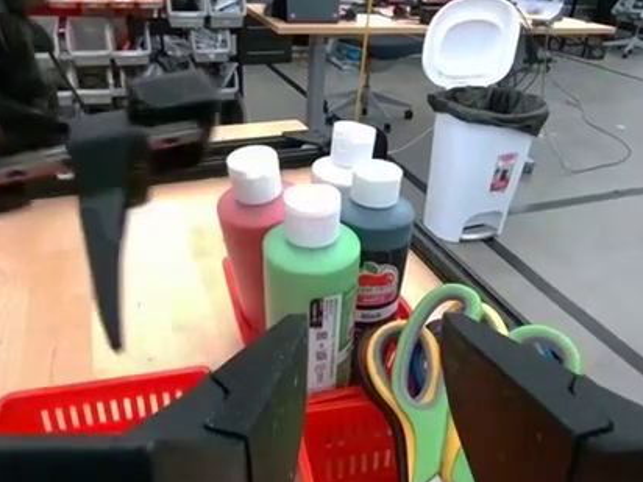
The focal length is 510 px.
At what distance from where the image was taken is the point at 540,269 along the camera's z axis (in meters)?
1.972

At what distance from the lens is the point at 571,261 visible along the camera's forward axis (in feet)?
6.688

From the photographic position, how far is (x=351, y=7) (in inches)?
88.13

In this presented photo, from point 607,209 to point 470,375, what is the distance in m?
2.712

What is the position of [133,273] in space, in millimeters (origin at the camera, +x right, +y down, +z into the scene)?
(-169, 30, 455)

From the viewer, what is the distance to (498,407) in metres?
0.078

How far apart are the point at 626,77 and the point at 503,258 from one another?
12.625ft

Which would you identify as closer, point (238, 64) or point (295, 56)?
point (238, 64)

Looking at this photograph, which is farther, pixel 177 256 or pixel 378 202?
pixel 177 256

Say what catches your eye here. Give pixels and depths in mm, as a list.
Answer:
- white-capped paint bottles (309, 281): 241 mm

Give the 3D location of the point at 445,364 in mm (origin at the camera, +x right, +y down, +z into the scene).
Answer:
(25, 25, 102)

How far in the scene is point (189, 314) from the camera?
413 mm

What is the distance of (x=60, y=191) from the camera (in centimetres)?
57.4

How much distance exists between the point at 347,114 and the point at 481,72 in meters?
1.158

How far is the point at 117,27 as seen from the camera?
6.325 ft

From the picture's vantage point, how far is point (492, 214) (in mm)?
2086

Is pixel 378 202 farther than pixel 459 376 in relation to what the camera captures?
Yes

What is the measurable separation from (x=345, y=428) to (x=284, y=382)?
213 millimetres
